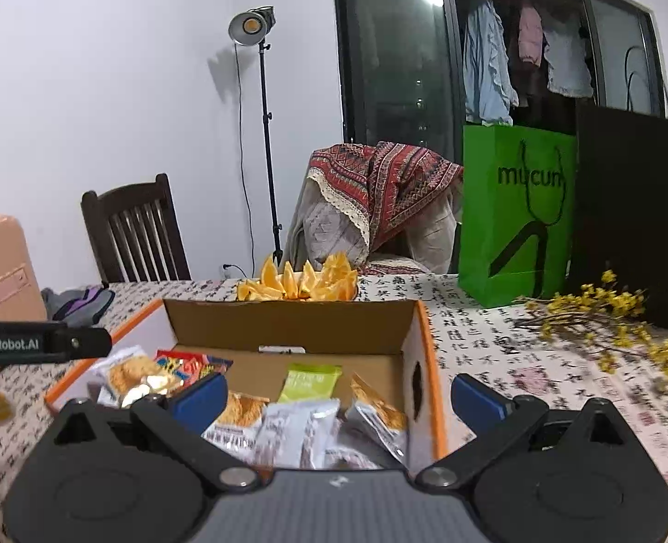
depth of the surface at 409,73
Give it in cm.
170.4 cm

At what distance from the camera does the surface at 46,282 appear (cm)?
61.5 cm

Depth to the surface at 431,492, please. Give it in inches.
2.0 in

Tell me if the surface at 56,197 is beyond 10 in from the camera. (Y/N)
Y

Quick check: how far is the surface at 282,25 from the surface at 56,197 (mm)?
1476 mm

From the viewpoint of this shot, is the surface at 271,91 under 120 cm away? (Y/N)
N

